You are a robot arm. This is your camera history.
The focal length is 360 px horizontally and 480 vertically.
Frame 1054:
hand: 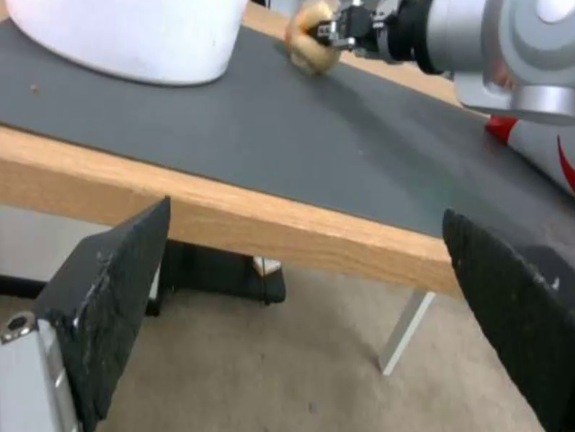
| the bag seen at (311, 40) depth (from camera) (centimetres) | 47.2 |
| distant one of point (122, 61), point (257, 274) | point (257, 274) |
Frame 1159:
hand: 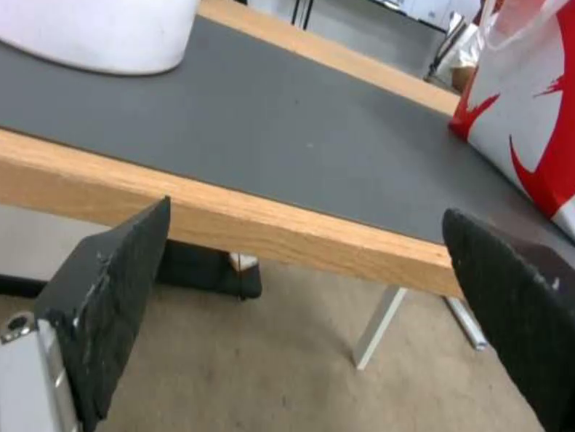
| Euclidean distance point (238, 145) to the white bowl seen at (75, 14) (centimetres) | 14.1 |
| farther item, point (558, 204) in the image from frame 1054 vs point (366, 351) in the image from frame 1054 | point (366, 351) in the image from frame 1054 |
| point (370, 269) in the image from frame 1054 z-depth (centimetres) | 27.0 |
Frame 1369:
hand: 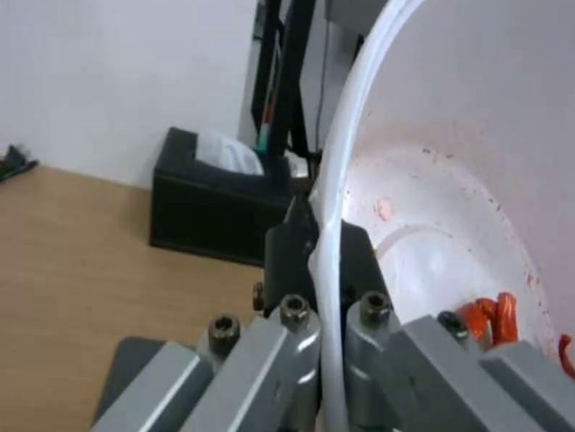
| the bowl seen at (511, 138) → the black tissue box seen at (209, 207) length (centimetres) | 37.8 |
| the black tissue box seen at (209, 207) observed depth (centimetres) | 50.1 |
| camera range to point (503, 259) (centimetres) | 22.2 |
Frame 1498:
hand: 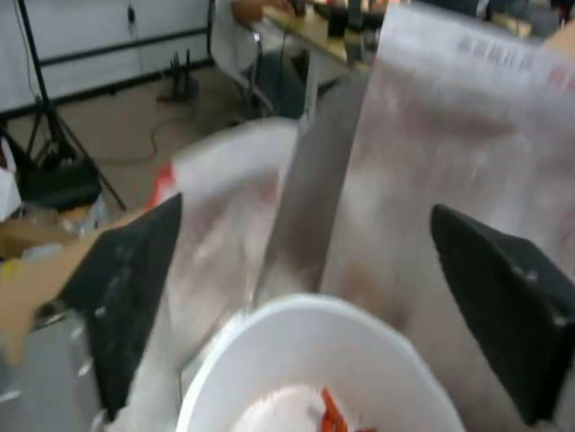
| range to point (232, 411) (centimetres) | 33.1 |
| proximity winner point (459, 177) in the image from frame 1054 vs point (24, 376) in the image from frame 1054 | point (24, 376) in the image from frame 1054 |
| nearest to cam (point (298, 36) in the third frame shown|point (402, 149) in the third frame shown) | point (402, 149) in the third frame shown |
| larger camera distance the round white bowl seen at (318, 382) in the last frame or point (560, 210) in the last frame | round white bowl seen at (318, 382) in the last frame |
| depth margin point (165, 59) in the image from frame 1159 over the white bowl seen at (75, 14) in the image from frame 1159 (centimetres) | 7.1 |
